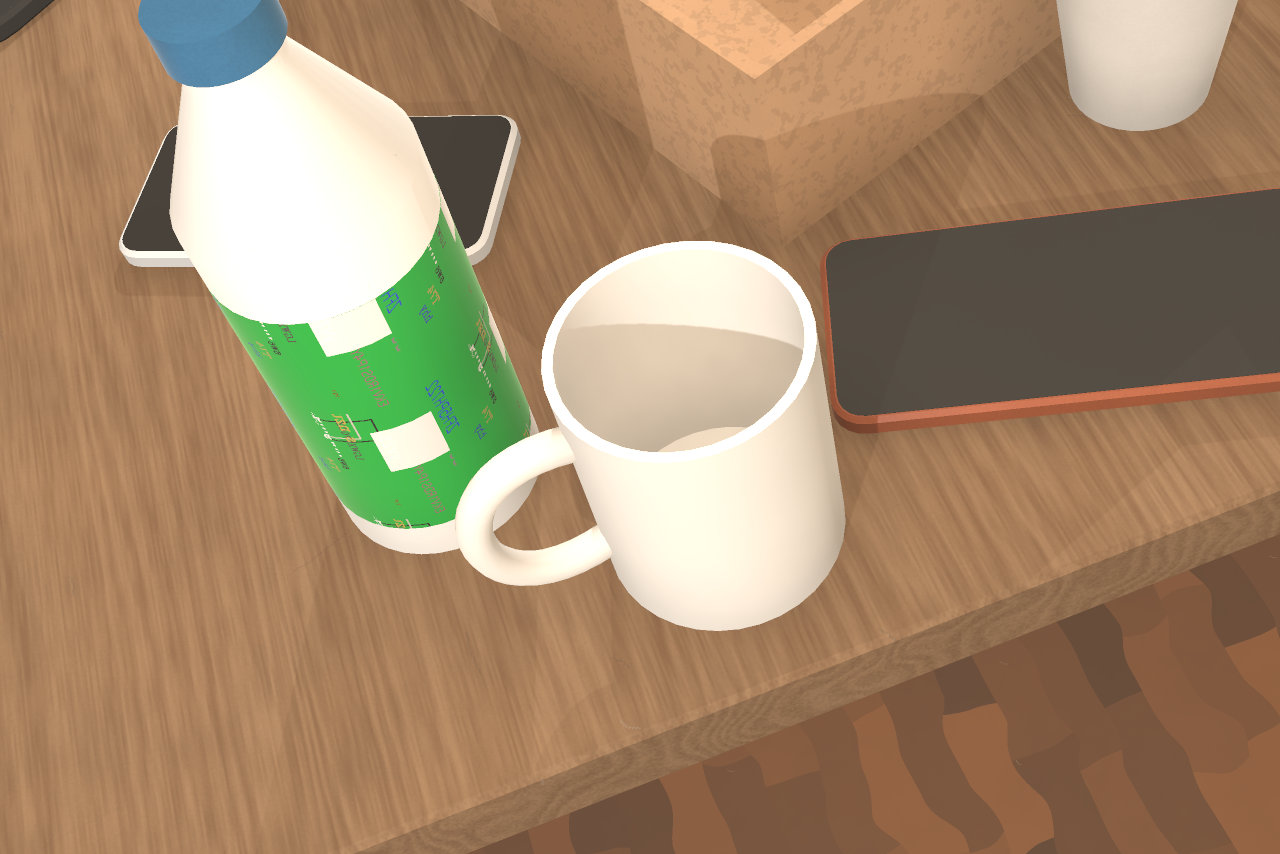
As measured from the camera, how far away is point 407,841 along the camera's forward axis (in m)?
0.451

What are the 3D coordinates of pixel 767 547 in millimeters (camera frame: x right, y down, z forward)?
(34, 32, 432)

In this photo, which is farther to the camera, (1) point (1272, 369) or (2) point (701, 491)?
(1) point (1272, 369)

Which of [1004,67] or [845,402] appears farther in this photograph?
[1004,67]

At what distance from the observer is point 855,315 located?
0.507 m

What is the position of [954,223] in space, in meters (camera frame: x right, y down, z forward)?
(0.102, -0.066, 0.532)

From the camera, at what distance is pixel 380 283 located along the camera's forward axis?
0.404 metres

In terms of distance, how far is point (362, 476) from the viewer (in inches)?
18.23

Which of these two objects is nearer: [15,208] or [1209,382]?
[1209,382]

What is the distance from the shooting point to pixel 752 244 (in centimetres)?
54.3

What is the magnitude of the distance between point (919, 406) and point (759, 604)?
0.264ft

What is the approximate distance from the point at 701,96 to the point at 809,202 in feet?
0.166

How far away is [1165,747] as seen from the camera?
1280 millimetres

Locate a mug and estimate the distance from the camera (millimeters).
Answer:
(676, 388), 479 millimeters

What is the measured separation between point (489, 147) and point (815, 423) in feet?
0.709

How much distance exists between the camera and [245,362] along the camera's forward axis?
0.555m

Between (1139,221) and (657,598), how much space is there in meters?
0.194

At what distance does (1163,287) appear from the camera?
492 millimetres
